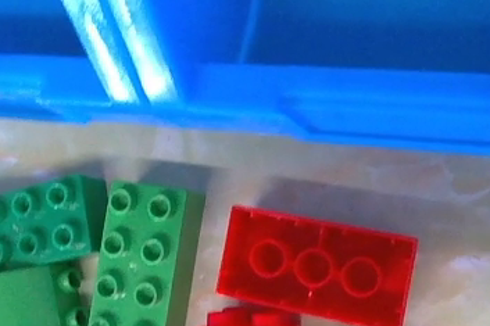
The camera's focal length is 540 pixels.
If the image were mistakenly rotated 180 degrees, which side of centre would the containers at pixel column 403, row 107 land on, left or right?
Answer: left
Was the camera aimed too far left to have the containers at pixel column 403, row 107 centred?
Answer: yes
